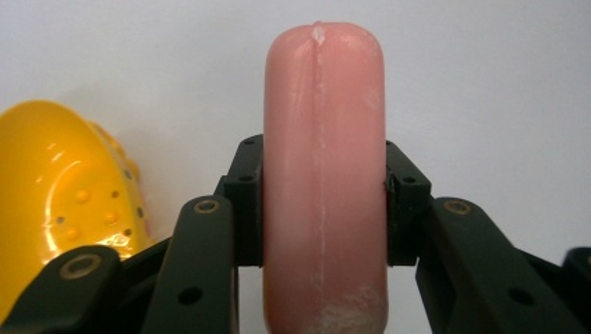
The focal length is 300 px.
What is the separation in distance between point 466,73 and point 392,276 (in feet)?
0.55

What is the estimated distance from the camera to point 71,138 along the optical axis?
166mm

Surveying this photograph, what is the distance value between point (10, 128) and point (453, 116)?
0.27 meters

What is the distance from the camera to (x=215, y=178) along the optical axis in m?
0.20

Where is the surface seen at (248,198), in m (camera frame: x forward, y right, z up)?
(0.075, -0.012, -0.008)

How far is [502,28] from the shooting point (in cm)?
24.8

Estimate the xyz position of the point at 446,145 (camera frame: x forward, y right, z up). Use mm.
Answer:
(222, 111, 16)

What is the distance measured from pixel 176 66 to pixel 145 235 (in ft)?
0.43

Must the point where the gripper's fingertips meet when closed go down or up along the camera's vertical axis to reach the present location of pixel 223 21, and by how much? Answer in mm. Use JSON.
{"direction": "up", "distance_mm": 108}

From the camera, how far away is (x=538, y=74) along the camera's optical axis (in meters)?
0.24

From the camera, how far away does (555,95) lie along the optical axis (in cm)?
23.8

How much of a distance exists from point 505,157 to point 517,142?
1.7cm

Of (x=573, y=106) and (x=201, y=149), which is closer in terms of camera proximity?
(x=201, y=149)

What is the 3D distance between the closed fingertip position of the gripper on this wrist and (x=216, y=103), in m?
0.13

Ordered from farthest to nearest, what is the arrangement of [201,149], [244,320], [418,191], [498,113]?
[498,113] > [201,149] > [244,320] > [418,191]

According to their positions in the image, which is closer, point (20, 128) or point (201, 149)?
point (20, 128)

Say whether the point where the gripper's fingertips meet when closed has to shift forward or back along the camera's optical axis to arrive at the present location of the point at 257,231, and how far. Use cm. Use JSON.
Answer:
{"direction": "back", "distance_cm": 3.1}

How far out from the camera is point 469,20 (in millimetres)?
247

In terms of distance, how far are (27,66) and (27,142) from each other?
9.4 centimetres

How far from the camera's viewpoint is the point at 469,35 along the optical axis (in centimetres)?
24.4

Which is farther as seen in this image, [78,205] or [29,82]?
[29,82]

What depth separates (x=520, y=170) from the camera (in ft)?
0.73

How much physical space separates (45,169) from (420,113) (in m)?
0.24

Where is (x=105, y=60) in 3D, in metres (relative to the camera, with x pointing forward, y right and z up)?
(0.218, -0.138, 0.078)

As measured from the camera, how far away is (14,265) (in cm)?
15.1

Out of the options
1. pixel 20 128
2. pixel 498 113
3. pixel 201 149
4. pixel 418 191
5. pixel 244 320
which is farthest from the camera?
pixel 498 113

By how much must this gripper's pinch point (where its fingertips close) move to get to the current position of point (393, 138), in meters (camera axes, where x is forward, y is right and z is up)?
(0.112, 0.067, 0.016)
